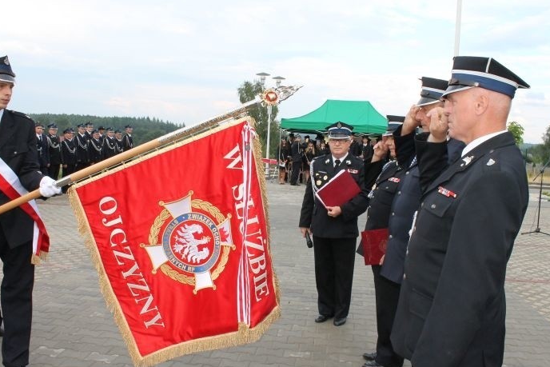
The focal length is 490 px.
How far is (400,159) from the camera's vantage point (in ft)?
12.7

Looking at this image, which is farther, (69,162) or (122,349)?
(69,162)

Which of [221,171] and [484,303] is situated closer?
[484,303]

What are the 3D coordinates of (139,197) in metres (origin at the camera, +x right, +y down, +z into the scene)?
(-0.86, 0.09, 3.09)

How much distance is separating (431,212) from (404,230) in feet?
5.44

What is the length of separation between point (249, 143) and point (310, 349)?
2195mm

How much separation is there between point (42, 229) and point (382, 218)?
275 cm

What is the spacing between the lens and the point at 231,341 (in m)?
3.19

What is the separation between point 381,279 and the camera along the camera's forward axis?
13.1 feet

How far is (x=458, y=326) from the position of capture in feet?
5.85

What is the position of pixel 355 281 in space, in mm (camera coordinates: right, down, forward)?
(1127, 1368, 6800)

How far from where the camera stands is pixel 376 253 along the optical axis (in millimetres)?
4086

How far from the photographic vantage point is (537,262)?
27.5ft

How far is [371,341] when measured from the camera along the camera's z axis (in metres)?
4.63

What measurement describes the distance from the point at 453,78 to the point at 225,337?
7.00ft

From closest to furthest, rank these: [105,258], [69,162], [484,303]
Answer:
[484,303] < [105,258] < [69,162]

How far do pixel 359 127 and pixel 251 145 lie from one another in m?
19.5

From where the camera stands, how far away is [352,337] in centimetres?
472

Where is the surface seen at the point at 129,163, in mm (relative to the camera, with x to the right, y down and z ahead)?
(-927, -127, 3088)

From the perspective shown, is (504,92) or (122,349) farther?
(122,349)

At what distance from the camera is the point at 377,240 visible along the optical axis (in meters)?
4.09

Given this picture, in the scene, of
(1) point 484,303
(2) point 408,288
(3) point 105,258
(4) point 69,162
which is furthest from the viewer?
(4) point 69,162

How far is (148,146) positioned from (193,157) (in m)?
0.29
